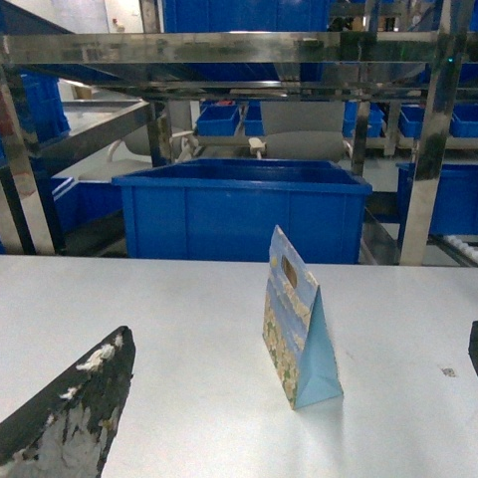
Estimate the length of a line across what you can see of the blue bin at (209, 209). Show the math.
Physical span ~ 43.1 cm
Opposite edges: (125, 208), (363, 213)
Apparent span = sqrt((363 - 125)**2 + (213 - 208)**2) = 238 px
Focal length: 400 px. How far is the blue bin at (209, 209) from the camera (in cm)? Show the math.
Depth = focal length * physical span / apparent span = 400 * 43.1 / 238 = 72.4 cm
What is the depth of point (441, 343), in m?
0.504
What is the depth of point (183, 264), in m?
0.673
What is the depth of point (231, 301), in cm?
58.3
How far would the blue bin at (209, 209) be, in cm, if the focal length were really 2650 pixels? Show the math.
Depth = focal length * physical span / apparent span = 2650 * 43.1 / 238 = 479.9 cm
